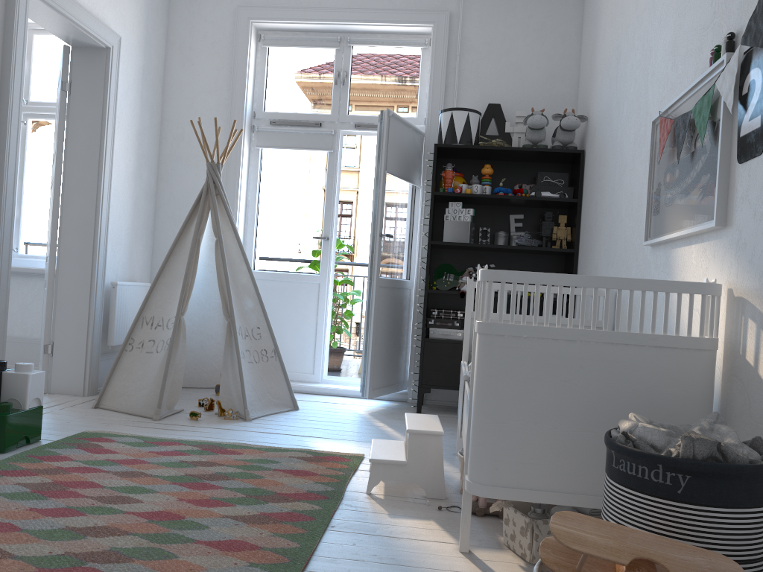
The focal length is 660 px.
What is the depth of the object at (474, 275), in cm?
432.3
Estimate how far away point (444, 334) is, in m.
4.234
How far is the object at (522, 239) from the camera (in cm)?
418.0
